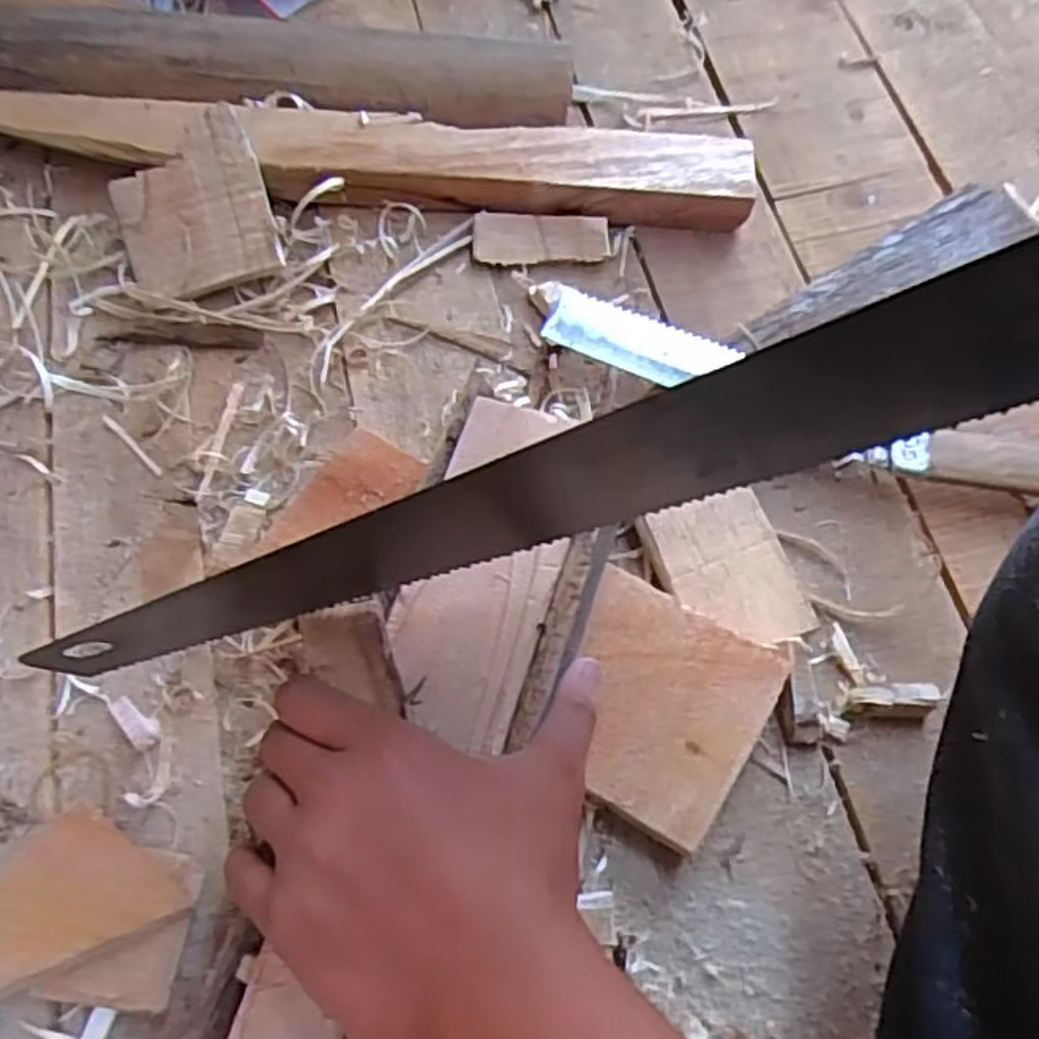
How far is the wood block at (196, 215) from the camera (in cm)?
50.1
